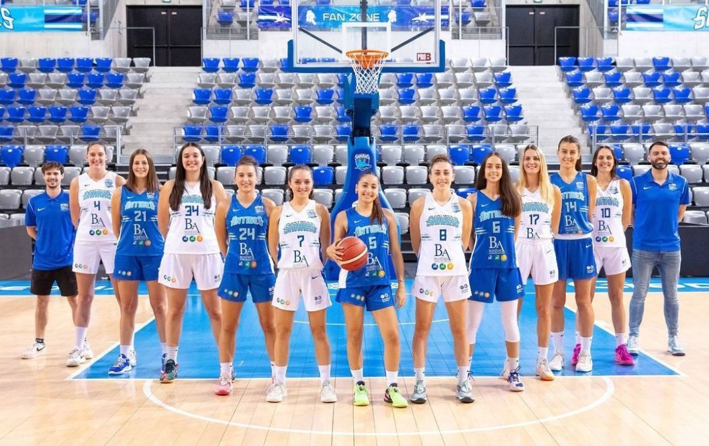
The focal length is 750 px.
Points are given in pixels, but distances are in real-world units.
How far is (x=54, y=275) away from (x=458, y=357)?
12.1 feet

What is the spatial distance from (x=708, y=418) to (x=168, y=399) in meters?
3.53

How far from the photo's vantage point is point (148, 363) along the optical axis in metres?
6.21

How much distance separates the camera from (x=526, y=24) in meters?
22.3

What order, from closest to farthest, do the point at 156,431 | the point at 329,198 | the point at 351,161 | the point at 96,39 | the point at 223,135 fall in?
1. the point at 156,431
2. the point at 351,161
3. the point at 329,198
4. the point at 223,135
5. the point at 96,39

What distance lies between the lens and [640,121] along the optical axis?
16.2 metres

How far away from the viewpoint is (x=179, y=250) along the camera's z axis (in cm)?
543

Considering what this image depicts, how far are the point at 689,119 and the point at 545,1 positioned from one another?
7191 millimetres

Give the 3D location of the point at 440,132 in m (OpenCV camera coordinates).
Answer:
(1.70, -1.78, 14.72)

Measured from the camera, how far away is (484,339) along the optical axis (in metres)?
7.05

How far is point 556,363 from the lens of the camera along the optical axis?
5.93 meters

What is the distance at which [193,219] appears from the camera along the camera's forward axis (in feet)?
17.9

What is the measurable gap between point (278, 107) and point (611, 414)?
1220 centimetres

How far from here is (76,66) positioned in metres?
18.0

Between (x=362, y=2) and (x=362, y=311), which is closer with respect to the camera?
(x=362, y=311)

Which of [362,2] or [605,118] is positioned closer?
[362,2]

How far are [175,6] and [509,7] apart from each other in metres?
9.82

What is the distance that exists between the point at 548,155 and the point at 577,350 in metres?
10.1

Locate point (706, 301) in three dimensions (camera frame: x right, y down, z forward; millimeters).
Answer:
(4255, 953, 9031)

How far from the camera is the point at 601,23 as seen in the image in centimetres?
1983

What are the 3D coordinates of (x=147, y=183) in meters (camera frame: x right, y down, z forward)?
(-1.60, -0.31, 5.79)

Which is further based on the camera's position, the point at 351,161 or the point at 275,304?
the point at 351,161

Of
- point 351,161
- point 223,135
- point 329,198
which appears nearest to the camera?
point 351,161
